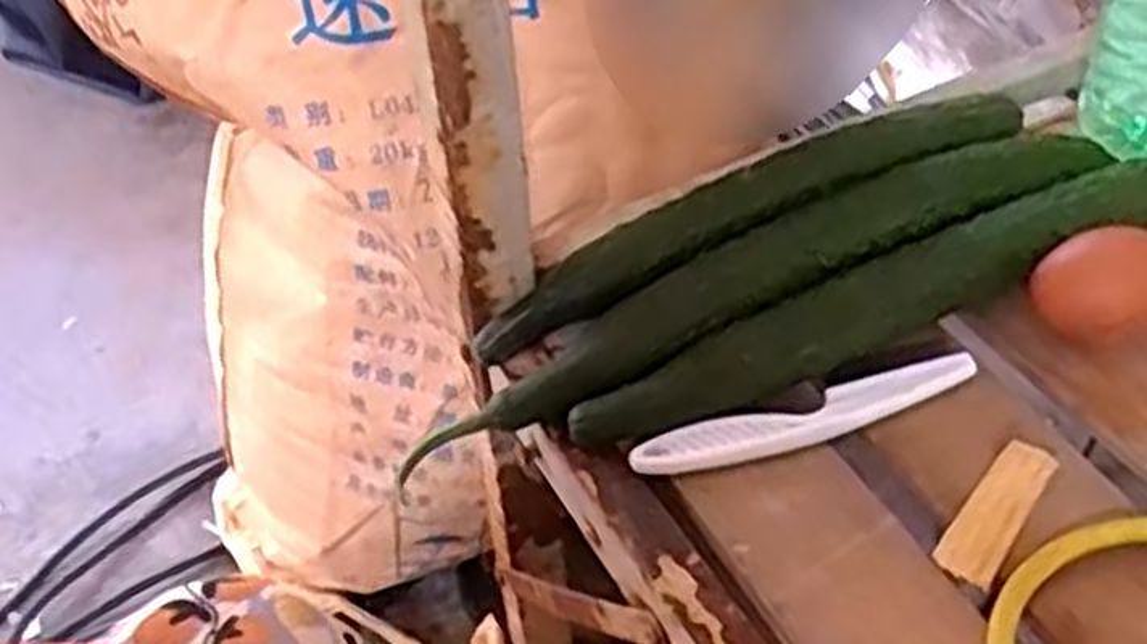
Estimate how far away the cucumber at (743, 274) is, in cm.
48.7
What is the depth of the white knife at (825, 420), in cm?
45.3
